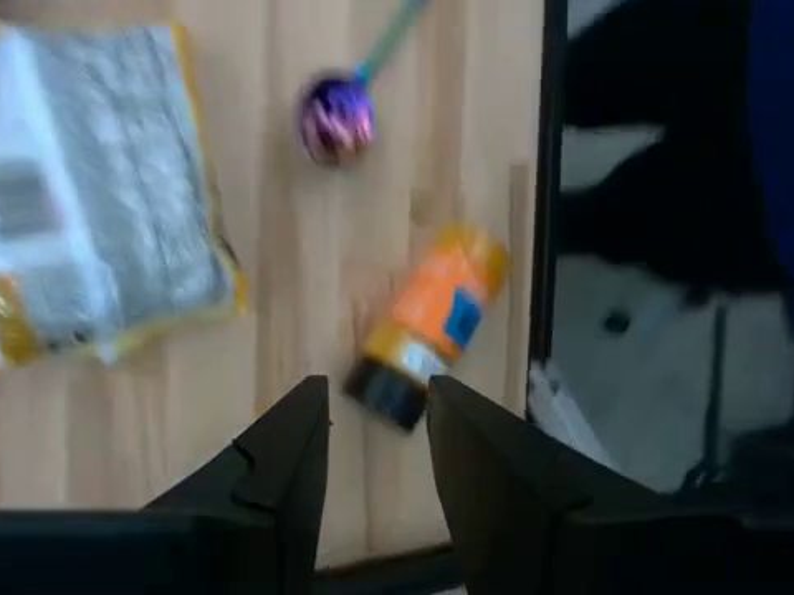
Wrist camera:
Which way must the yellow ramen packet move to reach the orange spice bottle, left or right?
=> right
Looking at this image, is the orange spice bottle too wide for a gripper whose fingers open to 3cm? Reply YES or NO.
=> YES
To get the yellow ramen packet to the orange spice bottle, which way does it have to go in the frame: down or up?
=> down
